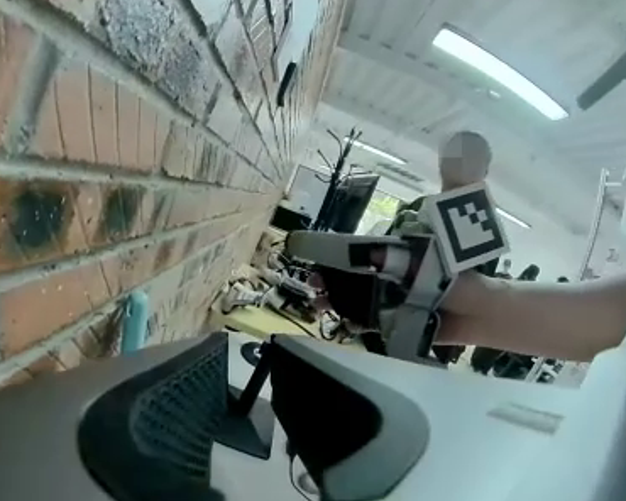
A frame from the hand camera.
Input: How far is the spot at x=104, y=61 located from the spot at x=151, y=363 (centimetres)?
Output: 13.7 centimetres
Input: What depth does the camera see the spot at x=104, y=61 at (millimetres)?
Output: 74 millimetres
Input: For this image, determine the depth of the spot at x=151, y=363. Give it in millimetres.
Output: 70 millimetres
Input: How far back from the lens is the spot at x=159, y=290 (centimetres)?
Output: 28.9 centimetres
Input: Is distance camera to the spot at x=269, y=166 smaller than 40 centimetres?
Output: no
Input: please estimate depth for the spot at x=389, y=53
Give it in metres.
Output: 2.116 metres
